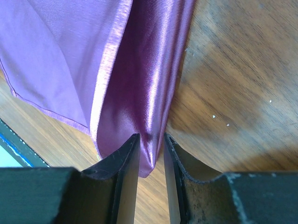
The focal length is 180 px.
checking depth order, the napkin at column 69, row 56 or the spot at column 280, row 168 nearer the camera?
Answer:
spot at column 280, row 168
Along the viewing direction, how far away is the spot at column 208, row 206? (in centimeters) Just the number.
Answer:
4.0
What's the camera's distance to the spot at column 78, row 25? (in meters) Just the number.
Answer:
0.147
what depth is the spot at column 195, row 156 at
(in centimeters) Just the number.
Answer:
16.6
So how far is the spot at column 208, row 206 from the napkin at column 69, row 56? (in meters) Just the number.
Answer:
0.174
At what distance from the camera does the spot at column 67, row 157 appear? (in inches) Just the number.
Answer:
11.8
